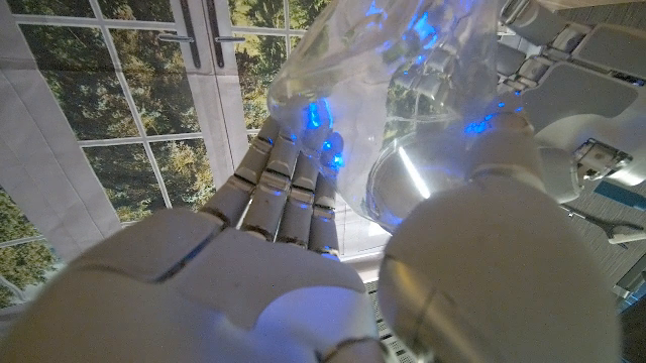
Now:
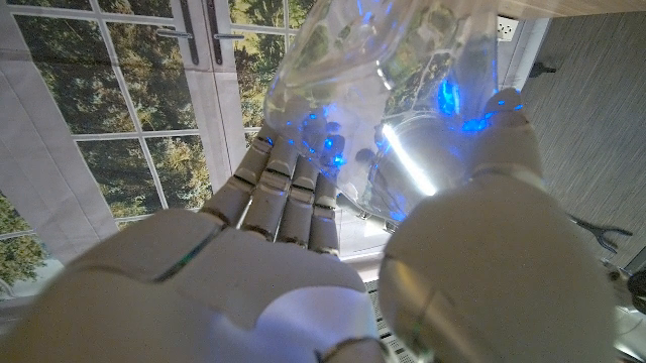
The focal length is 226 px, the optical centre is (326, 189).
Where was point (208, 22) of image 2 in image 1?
[209, 25]
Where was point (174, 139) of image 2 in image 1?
[177, 143]
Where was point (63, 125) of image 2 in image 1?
[69, 131]
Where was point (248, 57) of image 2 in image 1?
[250, 60]
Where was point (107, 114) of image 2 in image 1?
[111, 120]
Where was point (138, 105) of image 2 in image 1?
[142, 110]
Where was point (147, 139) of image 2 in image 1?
[152, 143]
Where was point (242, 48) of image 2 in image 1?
[243, 51]
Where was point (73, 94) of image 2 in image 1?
[78, 101]
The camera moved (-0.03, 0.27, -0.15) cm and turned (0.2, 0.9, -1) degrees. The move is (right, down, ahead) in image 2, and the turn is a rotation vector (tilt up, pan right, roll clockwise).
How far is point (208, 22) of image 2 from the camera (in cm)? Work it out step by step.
Same point in image 1: (209, 25)
Lens distortion: small, but non-square pixels can throw off triangulation
Estimated depth ~ 44.2 cm
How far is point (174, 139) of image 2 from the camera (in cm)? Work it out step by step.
Same point in image 1: (177, 143)
Lens distortion: small
With the camera's turn undone = (177, 143) rotated by (-0.2, -0.9, 1) degrees = (173, 141)
Parallax in y = 141 - 139 = 2 px, too small to triangulate
Estimated depth ~ 51.6 cm
